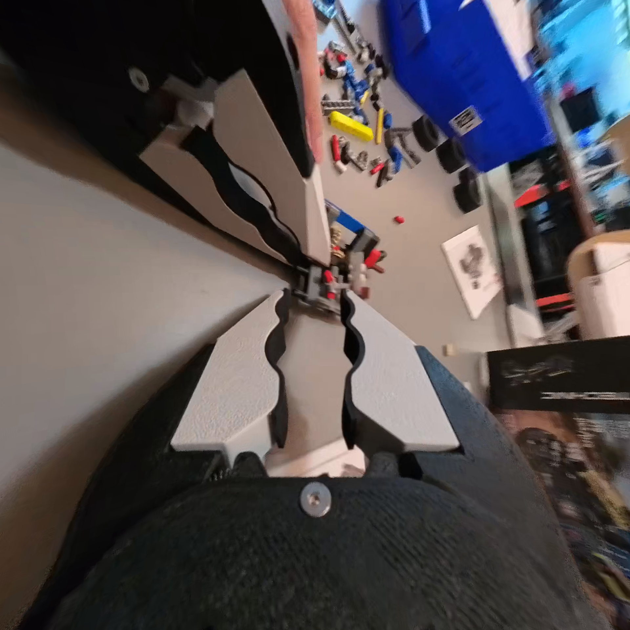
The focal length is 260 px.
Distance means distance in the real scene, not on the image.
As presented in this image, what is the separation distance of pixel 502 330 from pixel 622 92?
249.00 inches

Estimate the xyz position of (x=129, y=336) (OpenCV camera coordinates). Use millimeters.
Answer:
(-79, 9, 112)

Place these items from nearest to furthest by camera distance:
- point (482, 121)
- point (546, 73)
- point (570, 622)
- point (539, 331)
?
point (570, 622)
point (482, 121)
point (539, 331)
point (546, 73)

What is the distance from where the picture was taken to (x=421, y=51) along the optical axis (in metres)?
0.31

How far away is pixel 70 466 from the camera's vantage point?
9.3 centimetres

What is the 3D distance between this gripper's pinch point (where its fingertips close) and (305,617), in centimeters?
12.9

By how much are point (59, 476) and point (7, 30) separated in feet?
0.46

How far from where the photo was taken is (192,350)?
0.413 ft

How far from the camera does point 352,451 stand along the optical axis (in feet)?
0.56

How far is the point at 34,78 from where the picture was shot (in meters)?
0.09

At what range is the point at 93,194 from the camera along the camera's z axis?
11.5 cm

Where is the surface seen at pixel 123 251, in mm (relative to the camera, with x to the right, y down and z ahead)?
(-85, -28, 117)

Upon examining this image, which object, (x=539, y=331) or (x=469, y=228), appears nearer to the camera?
(x=469, y=228)

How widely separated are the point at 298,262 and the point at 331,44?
0.812ft

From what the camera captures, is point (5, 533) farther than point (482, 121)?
No

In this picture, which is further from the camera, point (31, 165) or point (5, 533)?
point (31, 165)

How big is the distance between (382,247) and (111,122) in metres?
0.20

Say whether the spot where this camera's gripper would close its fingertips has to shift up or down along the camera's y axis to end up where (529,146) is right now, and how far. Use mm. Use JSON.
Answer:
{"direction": "up", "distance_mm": 259}

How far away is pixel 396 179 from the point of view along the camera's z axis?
28.9 cm

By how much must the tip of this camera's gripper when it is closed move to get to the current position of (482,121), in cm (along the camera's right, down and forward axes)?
(25.0, -27.4, 24.1)

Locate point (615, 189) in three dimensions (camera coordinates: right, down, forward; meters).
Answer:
(4.456, -1.867, 3.921)

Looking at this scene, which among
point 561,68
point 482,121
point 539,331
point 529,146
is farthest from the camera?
point 561,68

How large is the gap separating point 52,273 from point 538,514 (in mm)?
162

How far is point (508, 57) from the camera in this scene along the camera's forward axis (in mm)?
311

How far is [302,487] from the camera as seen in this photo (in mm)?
52

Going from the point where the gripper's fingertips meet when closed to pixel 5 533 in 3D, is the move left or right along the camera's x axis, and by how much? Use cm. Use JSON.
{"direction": "left", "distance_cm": 9.5}

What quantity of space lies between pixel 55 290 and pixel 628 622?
41.0cm
